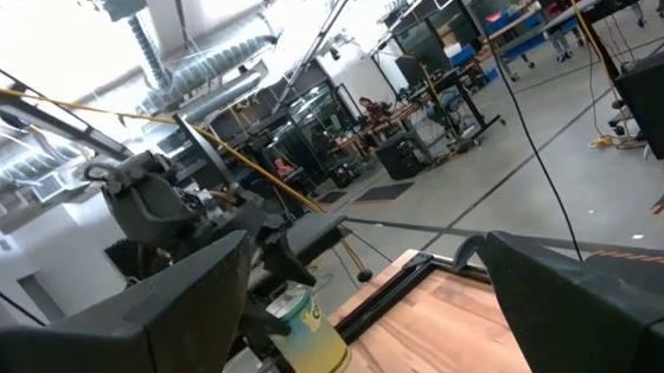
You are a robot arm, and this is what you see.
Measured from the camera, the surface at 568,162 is 2.9 meters away.
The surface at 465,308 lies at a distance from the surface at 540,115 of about 4.2 meters.
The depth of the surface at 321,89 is 5.4 meters.
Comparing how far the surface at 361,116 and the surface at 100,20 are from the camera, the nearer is the surface at 100,20.
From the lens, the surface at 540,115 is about 4.2 meters away.
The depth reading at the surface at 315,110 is 5.5 meters.
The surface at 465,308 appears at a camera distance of 0.7 meters.
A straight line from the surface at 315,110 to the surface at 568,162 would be 3.4 meters long.
